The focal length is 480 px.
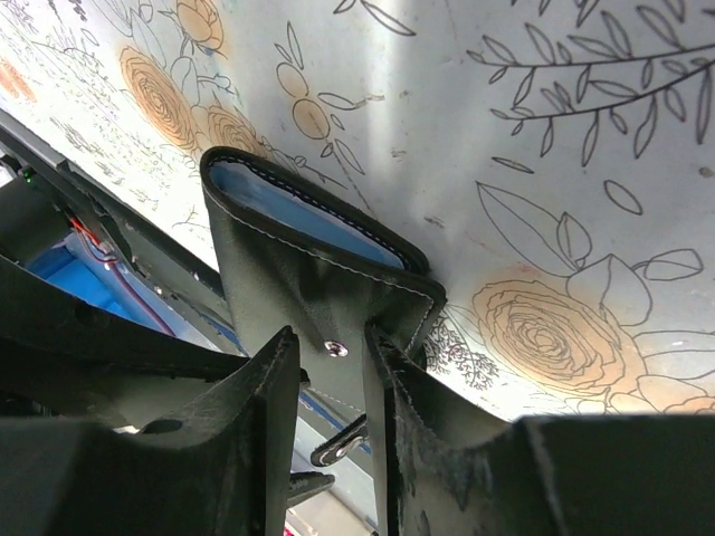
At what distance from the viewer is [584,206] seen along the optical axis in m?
0.085

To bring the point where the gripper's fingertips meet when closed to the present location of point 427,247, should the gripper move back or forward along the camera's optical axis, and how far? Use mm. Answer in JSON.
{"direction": "back", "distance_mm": 26}

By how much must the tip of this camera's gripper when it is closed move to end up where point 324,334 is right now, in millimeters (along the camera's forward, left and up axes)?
(16, 3, -3)

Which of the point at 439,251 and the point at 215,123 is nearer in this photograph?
the point at 439,251

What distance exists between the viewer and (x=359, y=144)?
113 mm

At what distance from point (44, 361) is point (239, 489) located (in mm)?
73

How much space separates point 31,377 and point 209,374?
4.6 centimetres

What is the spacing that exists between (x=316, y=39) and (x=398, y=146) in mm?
28

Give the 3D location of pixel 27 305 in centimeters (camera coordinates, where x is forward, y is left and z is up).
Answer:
(10.7, 7.6, -0.9)

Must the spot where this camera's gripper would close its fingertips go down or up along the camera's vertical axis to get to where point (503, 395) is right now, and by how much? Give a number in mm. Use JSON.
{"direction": "down", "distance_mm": 19}

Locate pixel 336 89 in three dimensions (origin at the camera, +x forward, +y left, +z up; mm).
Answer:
(105, 5, 39)

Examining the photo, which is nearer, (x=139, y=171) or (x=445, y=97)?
(x=445, y=97)

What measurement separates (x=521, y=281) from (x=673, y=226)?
0.116ft

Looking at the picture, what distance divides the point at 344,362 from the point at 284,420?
0.065m

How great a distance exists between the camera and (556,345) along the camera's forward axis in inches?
4.52

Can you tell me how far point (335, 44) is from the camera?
0.097 meters

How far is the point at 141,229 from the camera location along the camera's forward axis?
0.324 meters

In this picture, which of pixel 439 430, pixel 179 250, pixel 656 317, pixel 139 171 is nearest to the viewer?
pixel 439 430

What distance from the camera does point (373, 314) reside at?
5.56 inches

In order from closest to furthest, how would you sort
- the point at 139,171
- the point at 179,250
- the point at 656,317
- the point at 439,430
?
the point at 439,430 → the point at 656,317 → the point at 139,171 → the point at 179,250

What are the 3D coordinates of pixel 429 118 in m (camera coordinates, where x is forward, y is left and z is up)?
(0.094, -0.014, 0.029)

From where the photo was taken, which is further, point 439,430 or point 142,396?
point 142,396

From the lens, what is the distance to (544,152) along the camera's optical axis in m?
0.083

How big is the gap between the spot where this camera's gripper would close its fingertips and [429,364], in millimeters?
39

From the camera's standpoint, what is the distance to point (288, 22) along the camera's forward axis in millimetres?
101

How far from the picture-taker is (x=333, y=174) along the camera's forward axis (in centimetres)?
12.8

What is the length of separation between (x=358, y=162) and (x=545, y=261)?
0.159ft
